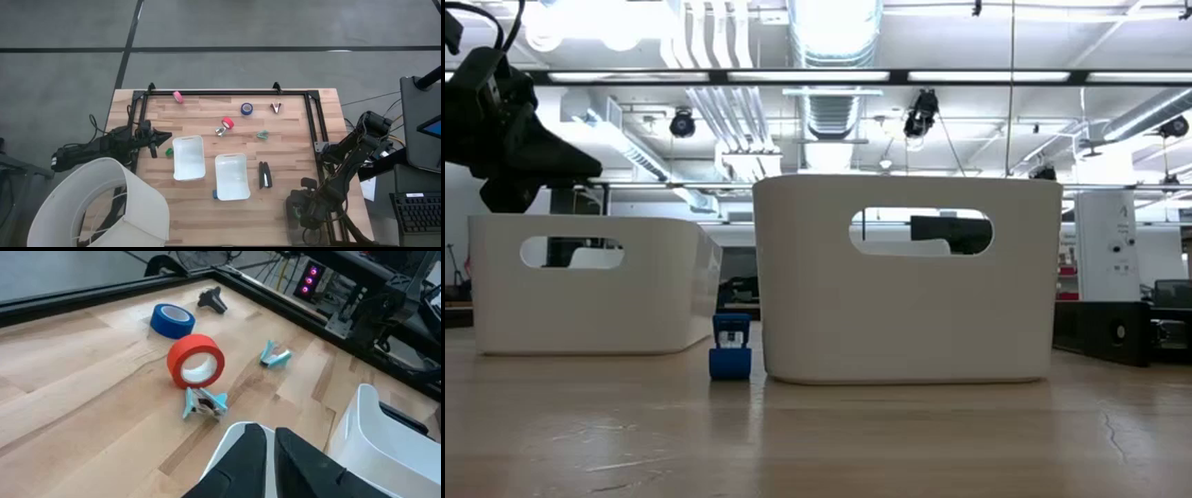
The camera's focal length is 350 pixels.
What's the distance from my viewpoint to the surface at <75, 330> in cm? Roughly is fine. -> 40 cm
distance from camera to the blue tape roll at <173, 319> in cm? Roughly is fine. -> 48 cm
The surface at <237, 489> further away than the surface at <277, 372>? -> No
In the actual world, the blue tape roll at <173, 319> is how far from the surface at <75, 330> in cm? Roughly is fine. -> 13 cm
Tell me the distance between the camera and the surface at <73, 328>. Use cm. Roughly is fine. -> 40 cm
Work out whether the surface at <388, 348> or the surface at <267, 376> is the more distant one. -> The surface at <388, 348>
